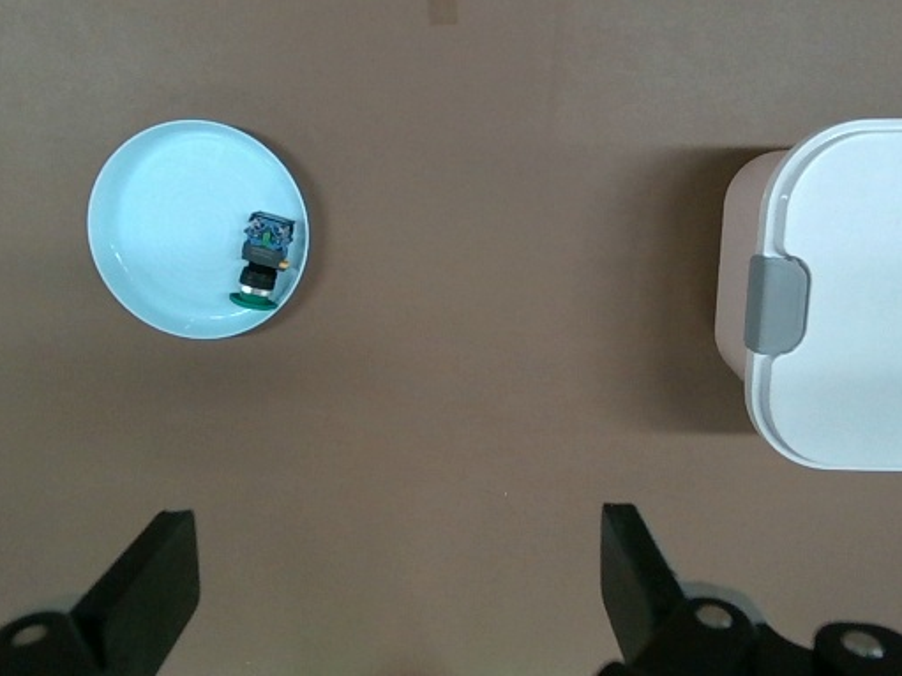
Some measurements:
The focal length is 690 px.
(1) the light blue plate seen at x=168, y=244, width
A rough figure will do.
Solution: 19 cm
(2) The small blue-and-green switch seen at x=267, y=255 and the white box seen at x=883, y=292: which of them is farther from the lens?
Solution: the small blue-and-green switch
